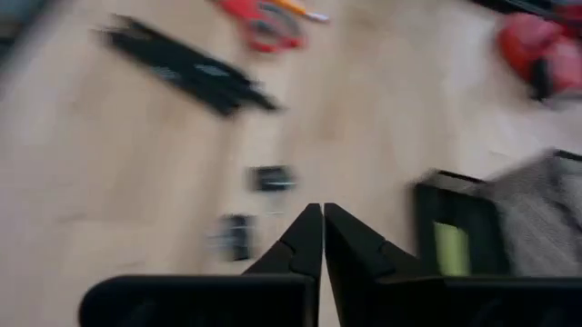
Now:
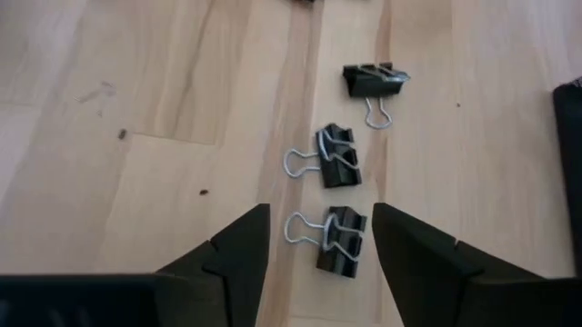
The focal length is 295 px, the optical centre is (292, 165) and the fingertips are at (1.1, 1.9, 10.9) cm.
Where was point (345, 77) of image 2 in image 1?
[252, 176]
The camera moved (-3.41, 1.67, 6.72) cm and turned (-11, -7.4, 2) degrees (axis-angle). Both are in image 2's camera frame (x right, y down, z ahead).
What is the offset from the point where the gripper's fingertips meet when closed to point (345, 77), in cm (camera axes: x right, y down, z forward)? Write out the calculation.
Same point in image 1: (252, 176)
Lens distortion: small
Without the rotation = (252, 176) rotated by (11, 7.4, -2) degrees = (290, 120)
Parallax in x = 290 - 345 = -55 px
Pixels from centre = 290 - 292 = -2 px
Depth = (focal length × move right - pixels from centre × move ahead) / parallax = (295 × (-3.41) - (-2) × 6.72) / (-55) = (-1005.95 - (-13.44)) / (-55) = -992.51 / (-55) = 18.0 cm
Right of the camera = (x - centre x) × depth / focal length = (345 - 292) × 18.0 / 295 = 3.2 cm
Down from the camera = (y - centre y) × depth / focal length = (77 - 165) × 18.0 / 295 = -5.4 cm
Offset = (right, down, depth) - fingertips = (3.2, -5.4, 18.0) - (1.1, 1.9, 10.9) = (2.1, -7.3, 7.1) cm
Between the fingers? no
